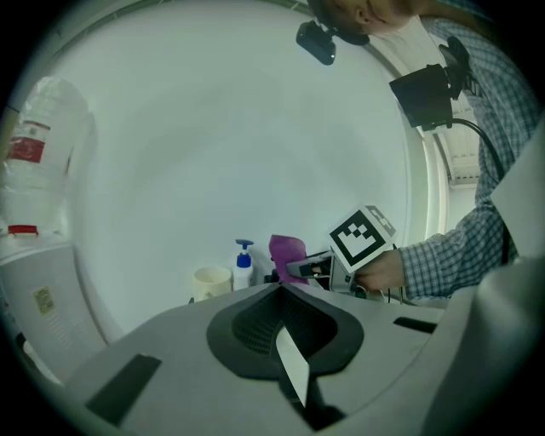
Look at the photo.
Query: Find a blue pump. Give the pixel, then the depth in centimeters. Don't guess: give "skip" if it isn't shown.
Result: (244, 263), 26.6 cm
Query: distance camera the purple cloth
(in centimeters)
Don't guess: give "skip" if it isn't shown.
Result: 26.3 cm.
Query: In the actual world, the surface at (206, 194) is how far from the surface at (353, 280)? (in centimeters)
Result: 33.1 cm.
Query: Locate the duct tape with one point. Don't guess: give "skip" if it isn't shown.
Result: skip
